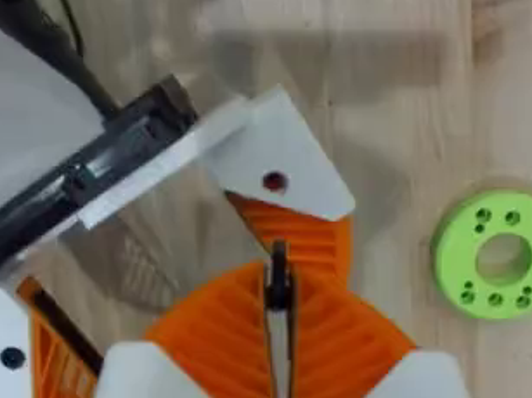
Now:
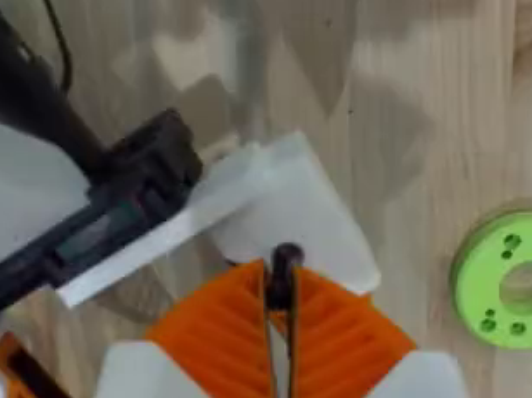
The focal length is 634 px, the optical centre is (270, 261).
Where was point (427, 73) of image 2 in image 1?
[397, 65]
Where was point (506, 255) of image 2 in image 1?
[479, 228]
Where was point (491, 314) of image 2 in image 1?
[469, 286]
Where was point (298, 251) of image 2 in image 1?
[282, 177]
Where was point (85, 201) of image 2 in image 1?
[101, 130]
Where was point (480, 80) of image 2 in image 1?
[445, 70]
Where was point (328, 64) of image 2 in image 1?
[308, 60]
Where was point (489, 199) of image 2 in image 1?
[461, 180]
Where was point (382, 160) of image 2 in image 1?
[361, 146]
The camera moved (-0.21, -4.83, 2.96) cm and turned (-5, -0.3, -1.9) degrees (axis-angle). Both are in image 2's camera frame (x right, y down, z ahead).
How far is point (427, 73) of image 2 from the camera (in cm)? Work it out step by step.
Same point in image 1: (397, 65)
Lens distortion: small
With the camera's turn undone = (397, 65) rotated by (5, 0.3, 1.9) degrees = (412, 7)
Shift in y = 7 - 73 = -66 px
Pixels from centre = 7 - 261 = -254 px
Depth = (focal length * move down - pixels from centre * move ahead) / shift = (634 * (-4.83) - (-254) * 2.96) / (-66) = (-3062.22 - (-751.84)) / (-66) = -2310.38 / (-66) = 35.0 cm
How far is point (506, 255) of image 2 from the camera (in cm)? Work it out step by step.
Same point in image 1: (479, 228)
Lens distortion: small
With the camera's turn undone = (479, 228) rotated by (5, 0.3, 1.9) degrees = (486, 179)
Shift in y = 179 - 255 = -76 px
Pixels from centre = 179 - 261 = -82 px
Depth = (focal length * move down - pixels from centre * move ahead) / shift = (634 * (-4.83) - (-82) * 2.96) / (-76) = (-3062.22 - (-242.72)) / (-76) = -2819.5 / (-76) = 37.1 cm
